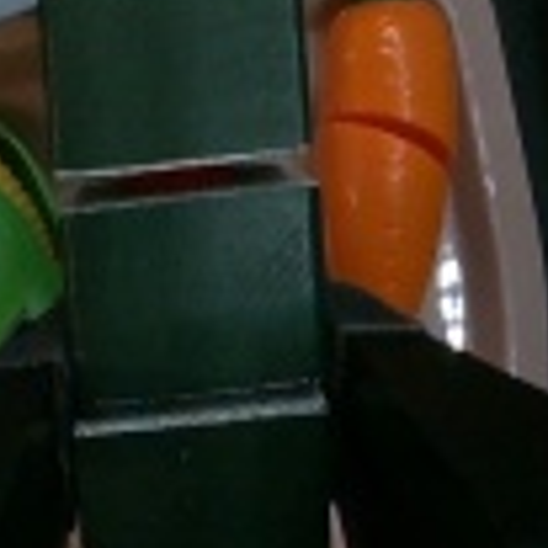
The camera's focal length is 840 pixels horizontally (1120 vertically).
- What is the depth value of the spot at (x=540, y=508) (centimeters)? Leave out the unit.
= 8.3
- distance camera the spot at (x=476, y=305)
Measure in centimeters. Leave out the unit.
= 25.0
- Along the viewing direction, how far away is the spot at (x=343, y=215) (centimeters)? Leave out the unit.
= 21.1
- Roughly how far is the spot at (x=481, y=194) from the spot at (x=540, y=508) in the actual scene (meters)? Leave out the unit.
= 0.167
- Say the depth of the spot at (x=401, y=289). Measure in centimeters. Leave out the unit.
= 21.1
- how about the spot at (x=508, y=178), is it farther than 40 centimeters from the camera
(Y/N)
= N
